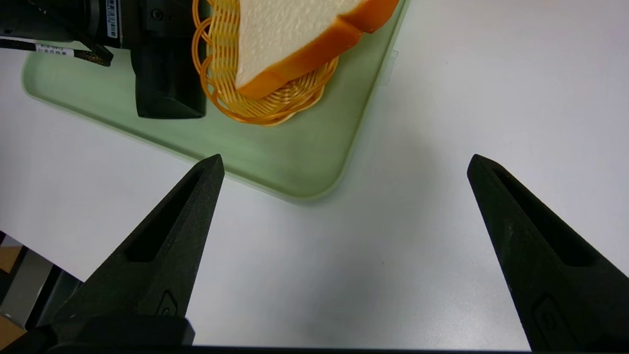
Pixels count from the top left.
I'd like the distance from the camera to the surface at (285, 39). (Unit: millimeters) -> 205
how far away is the surface at (535, 74) from the camera in this shot
(Unit: millimeters) -> 226
Need depth of the surface at (528, 112) from the camera. (Unit: millimeters) -> 223
depth from camera for the surface at (390, 292)
(Unit: millimeters) -> 226
